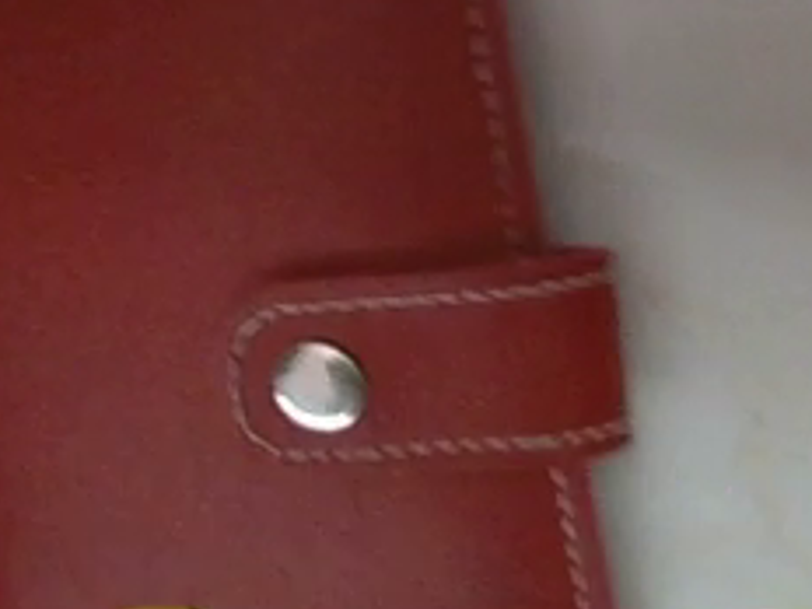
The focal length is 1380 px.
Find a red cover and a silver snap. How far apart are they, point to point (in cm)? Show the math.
Red cover: at (197, 141), depth ≈ 14.8 cm
Silver snap: at (316, 386), depth ≈ 14.6 cm
Offset in the image plane ≈ 2.9 cm
Depth offset = 14.8 − 14.6 = 0.2 cm
Straight-line distance = √(offset in the image plane² + depth offset²) = √(2.9² + 0.2²) = 2.9 cm
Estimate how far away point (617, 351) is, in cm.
14.6
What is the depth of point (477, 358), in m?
0.142
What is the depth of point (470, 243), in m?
0.146
